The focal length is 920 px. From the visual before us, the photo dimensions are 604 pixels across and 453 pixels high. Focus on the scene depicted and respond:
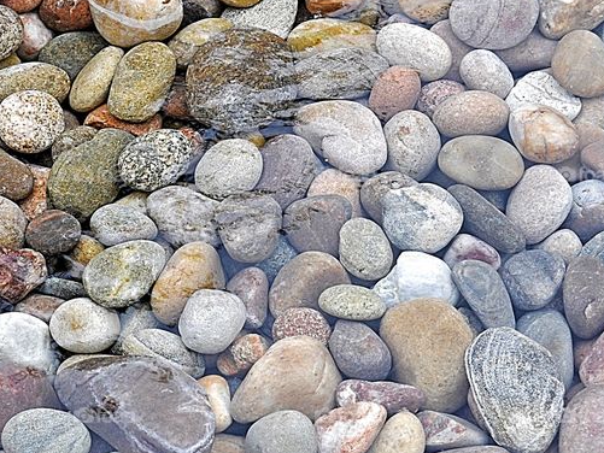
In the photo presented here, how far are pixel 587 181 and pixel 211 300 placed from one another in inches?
42.7

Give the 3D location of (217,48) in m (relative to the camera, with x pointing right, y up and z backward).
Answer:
(-0.25, 0.53, -2.71)

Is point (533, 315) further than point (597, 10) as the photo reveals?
No

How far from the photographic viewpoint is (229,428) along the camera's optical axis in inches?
84.9

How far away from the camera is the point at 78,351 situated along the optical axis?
2.24 m

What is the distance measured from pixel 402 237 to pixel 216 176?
53 cm

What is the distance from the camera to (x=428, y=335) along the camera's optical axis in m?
2.21

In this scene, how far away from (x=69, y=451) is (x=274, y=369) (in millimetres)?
488

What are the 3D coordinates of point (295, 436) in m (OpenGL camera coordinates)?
(-0.01, -0.47, -2.06)

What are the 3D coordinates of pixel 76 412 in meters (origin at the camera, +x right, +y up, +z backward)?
(-0.51, -0.42, -2.12)

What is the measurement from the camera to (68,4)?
9.15 feet

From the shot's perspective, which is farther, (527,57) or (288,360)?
(527,57)

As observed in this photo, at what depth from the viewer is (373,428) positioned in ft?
6.82

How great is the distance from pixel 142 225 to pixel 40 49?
2.44 feet

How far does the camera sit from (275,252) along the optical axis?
2.42 metres

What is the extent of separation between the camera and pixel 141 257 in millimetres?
2347

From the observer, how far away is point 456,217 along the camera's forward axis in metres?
2.41

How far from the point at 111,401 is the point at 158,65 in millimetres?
1027

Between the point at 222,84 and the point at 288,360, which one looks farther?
the point at 222,84

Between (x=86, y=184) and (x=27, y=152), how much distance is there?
0.23 meters

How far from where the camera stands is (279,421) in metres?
2.09
